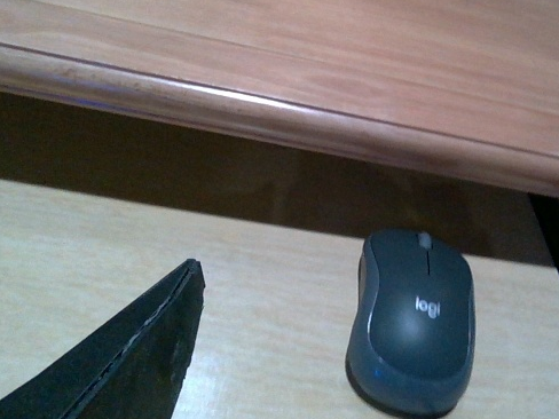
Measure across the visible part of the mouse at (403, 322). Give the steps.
Real size ~ 5.3 cm
Edge pixels: (356, 316), (475, 333)
Size in the image = sqrt((475 - 356)**2 + (333 - 316)**2) = 120 px
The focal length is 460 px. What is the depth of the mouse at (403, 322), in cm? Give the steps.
Distance from the camera = focal length * real size / size in the image = 460 * 5.3 / 120 = 20.3 cm
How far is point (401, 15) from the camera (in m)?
0.32
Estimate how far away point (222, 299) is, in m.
0.22
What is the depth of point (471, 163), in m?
0.22
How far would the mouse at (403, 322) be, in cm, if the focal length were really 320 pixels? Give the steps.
Distance from the camera = focal length * real size / size in the image = 320 * 5.3 / 120 = 14.1 cm
